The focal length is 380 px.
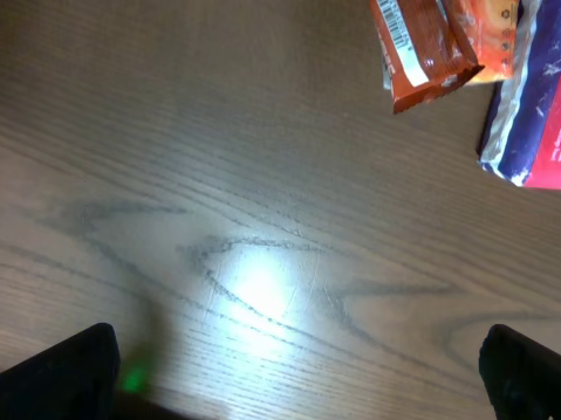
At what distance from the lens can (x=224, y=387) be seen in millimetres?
330

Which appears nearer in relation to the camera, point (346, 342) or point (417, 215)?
point (417, 215)

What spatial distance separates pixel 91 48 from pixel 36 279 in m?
0.18

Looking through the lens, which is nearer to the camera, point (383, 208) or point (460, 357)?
point (383, 208)

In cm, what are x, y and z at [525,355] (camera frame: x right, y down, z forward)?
(5.0, 3.0, 7.5)

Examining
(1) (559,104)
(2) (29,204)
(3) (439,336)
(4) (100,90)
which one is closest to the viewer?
(1) (559,104)

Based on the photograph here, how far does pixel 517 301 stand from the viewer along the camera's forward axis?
29.4 cm

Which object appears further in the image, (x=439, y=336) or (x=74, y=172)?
(x=439, y=336)

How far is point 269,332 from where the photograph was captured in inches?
12.24

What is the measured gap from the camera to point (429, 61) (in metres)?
0.20

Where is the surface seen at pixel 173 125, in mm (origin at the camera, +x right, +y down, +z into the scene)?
(-72, -57, 262)

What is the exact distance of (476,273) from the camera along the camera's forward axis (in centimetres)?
28.8

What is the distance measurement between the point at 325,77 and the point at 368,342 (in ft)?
0.69

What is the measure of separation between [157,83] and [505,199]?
0.26 metres

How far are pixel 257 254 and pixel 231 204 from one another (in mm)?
43

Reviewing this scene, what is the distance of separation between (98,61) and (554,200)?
1.089 ft

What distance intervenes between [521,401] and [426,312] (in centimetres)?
23.6

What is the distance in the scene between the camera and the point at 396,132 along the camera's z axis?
25.8 centimetres

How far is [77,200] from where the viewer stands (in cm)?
28.1

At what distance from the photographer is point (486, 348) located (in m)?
0.09

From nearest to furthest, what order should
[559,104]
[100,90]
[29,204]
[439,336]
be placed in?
1. [559,104]
2. [100,90]
3. [29,204]
4. [439,336]

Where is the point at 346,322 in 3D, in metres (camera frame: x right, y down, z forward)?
(0.053, 0.091, 0.305)

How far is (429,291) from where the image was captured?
0.29 m
